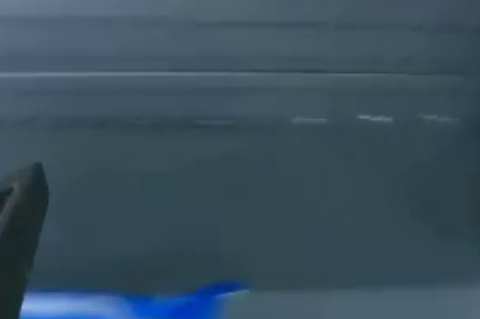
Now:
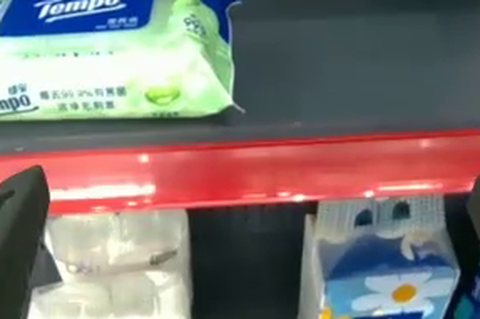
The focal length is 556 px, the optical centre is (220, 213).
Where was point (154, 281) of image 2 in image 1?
out of view
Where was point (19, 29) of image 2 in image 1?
out of view
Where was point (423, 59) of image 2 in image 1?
out of view
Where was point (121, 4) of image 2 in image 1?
out of view
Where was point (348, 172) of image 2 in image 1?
out of view
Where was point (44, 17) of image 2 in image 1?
out of view
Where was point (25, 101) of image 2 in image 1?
out of view
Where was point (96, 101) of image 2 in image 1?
out of view
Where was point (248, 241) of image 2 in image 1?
out of view
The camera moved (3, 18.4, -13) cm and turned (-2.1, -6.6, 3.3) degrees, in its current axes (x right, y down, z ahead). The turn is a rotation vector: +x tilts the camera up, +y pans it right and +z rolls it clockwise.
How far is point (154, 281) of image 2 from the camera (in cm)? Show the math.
Match in image 1: out of view, so can't triangulate
Depth ≈ 59.4 cm
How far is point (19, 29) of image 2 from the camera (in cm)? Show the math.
Match in image 1: out of view, so can't triangulate
Depth ≈ 34.0 cm
